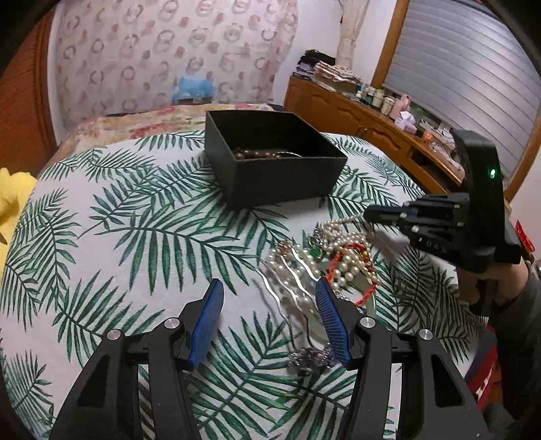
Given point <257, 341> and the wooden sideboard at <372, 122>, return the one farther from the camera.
I'd go with the wooden sideboard at <372, 122>.
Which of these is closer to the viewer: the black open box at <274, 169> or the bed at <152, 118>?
That's the black open box.
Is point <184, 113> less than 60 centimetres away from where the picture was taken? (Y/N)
N.
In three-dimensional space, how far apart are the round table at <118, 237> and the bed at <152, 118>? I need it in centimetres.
Roughly 118.4 centimetres.
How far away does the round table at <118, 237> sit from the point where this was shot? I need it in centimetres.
Approximately 15.0 centimetres.
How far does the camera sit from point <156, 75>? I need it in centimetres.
It's roughly 126.2 centimetres from the lens.
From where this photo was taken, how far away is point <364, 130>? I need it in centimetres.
It's 125.7 centimetres away.
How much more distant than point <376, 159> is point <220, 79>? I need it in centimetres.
It's 118.6 centimetres deeper.
